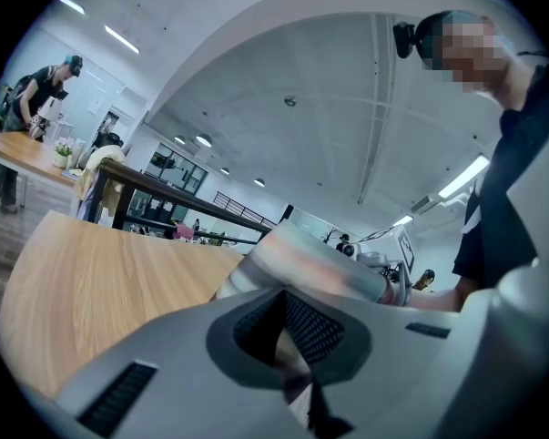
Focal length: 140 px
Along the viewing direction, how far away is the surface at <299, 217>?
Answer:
approximately 6.28 metres
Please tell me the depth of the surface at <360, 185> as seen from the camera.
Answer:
approximately 3.69 metres
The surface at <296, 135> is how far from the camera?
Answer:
approximately 3.22 metres
